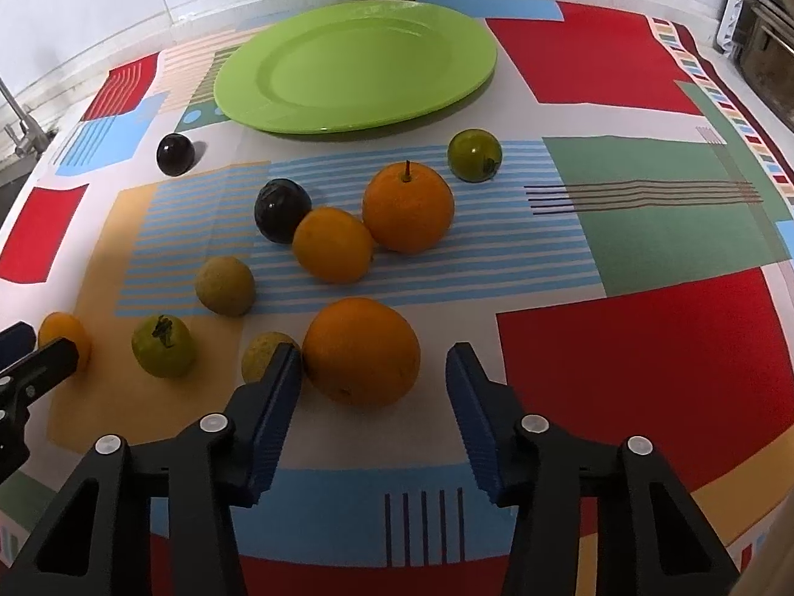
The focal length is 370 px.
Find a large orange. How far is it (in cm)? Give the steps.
Position in the image: (362, 355)
Edge pixels: (306, 334), (418, 371)
Size in the image = sqrt((418 - 306)**2 + (371 - 334)**2) = 118 px
Real size ~ 3.8 cm
Depth = focal length * real size / size in the image = 370 * 3.8 / 118 = 11.9 cm
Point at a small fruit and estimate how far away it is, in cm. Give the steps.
Position in the image: (406, 205)
Edge pixels: (375, 175), (439, 240)
Size in the image = sqrt((439 - 375)**2 + (240 - 175)**2) = 91 px
Real size ~ 3.8 cm
Depth = focal length * real size / size in the image = 370 * 3.8 / 91 = 15.5 cm
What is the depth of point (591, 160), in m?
0.19
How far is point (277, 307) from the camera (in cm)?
16.2
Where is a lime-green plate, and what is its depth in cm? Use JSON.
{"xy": [356, 65], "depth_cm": 26.5}
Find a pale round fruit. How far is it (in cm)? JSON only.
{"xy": [224, 282], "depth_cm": 14.8}
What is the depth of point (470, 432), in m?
0.09
